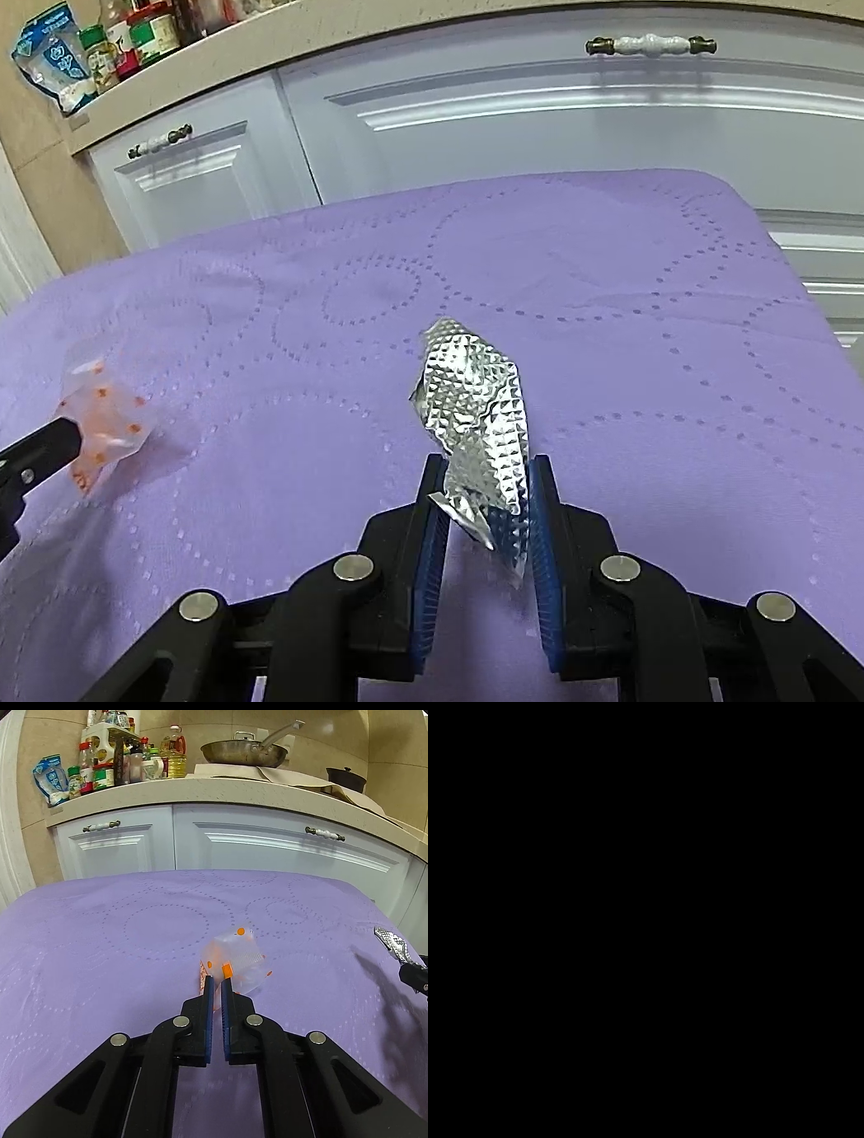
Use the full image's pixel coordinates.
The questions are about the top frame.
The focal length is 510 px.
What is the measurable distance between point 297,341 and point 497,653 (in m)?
0.18

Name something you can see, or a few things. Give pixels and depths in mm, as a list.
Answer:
- table (652, 307): 208 mm
- crumpled silver foil wrapper (478, 415): 125 mm

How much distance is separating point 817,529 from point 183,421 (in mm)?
268

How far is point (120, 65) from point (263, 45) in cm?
31.6

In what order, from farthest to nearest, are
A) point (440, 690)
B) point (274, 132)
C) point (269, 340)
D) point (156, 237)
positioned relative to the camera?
point (156, 237), point (274, 132), point (269, 340), point (440, 690)

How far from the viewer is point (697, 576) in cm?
11.9

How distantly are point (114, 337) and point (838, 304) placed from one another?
29.57 inches

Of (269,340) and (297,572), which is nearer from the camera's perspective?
(297,572)

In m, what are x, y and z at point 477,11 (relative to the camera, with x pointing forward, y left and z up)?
(0.382, -0.033, 0.304)

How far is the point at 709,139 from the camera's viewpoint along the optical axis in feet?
1.34

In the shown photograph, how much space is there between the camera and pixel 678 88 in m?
0.39

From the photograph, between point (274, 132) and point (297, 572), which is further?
point (274, 132)

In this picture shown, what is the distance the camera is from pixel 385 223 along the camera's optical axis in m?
0.33

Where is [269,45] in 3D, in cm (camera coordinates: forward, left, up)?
(44.8, 18.1, 31.9)

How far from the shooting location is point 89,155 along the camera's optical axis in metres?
0.63

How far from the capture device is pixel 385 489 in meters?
0.17

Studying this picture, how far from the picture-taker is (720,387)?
16.6 centimetres

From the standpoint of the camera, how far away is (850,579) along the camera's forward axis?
0.10 metres
